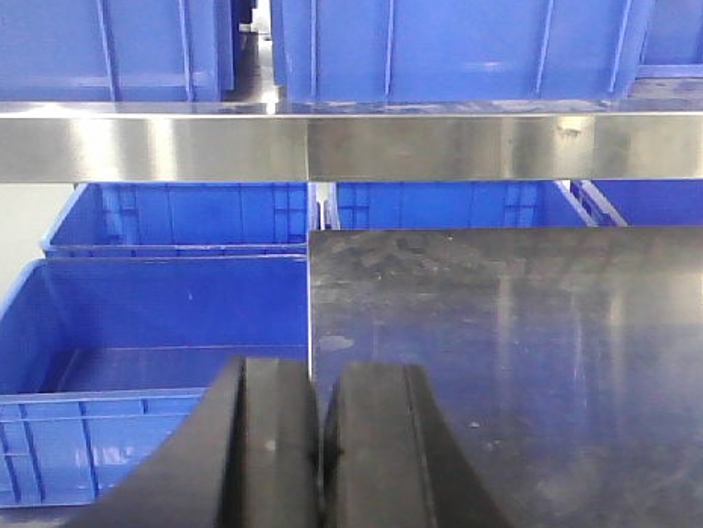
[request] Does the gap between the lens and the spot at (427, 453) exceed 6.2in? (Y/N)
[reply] N
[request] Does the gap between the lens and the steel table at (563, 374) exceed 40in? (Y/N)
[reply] N
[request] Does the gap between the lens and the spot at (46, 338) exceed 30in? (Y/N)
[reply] Y
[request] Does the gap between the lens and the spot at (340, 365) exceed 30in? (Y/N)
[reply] N
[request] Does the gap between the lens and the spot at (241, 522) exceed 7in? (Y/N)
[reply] N
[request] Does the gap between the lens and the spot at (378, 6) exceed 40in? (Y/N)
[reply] N
